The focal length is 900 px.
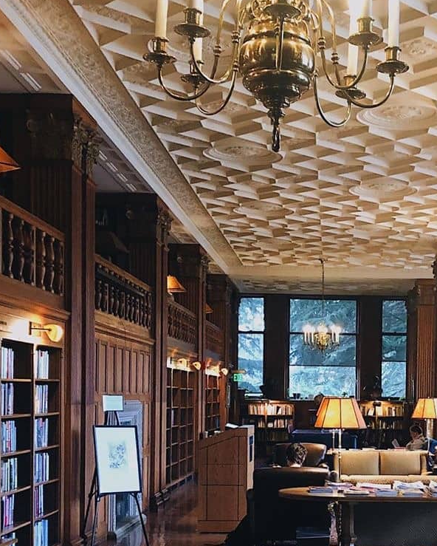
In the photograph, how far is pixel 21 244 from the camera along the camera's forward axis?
7.40 metres

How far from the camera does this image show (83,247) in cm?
886

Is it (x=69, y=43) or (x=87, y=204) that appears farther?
(x=87, y=204)

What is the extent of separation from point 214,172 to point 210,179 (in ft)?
1.16

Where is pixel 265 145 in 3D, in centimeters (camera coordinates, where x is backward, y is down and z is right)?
(-992, -139, 52)

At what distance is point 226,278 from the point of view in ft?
68.0

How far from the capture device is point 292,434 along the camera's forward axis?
59.3 feet

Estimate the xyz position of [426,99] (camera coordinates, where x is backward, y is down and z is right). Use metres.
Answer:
(-8.32, -1.61, 1.93)

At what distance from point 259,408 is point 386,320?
14.0 feet

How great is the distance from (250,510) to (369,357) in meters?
15.4

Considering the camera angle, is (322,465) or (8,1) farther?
(322,465)

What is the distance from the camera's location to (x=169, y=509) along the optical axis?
488 inches

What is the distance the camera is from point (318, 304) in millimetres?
24533

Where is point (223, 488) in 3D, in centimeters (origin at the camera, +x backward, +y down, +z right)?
(-1018, 244, 6)

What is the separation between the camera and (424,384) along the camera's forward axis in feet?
67.5

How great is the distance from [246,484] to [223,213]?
5.03 metres

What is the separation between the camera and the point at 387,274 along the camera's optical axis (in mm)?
20153

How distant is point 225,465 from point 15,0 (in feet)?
18.8

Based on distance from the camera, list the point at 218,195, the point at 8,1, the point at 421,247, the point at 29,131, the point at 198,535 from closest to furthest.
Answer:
the point at 8,1 < the point at 29,131 < the point at 198,535 < the point at 218,195 < the point at 421,247

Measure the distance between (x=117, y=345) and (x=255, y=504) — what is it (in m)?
2.66

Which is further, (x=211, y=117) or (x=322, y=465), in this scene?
(x=322, y=465)

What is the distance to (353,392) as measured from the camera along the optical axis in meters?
24.1

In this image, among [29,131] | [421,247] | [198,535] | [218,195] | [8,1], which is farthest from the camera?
[421,247]
